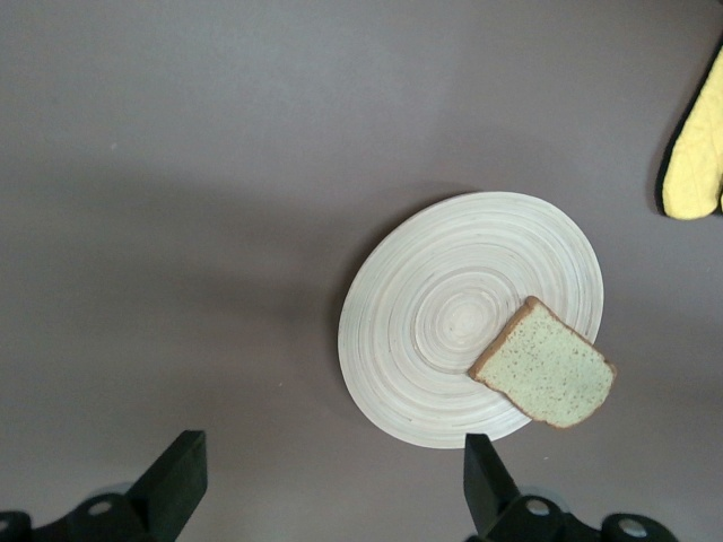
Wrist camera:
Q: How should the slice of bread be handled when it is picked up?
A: It should be gripped gently, as it is soft and may be crushed or torn.
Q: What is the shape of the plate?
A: Round and flat.
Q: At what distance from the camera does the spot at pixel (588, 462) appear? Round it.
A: 62 cm
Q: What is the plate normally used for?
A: It is normally used for holding or serving food.
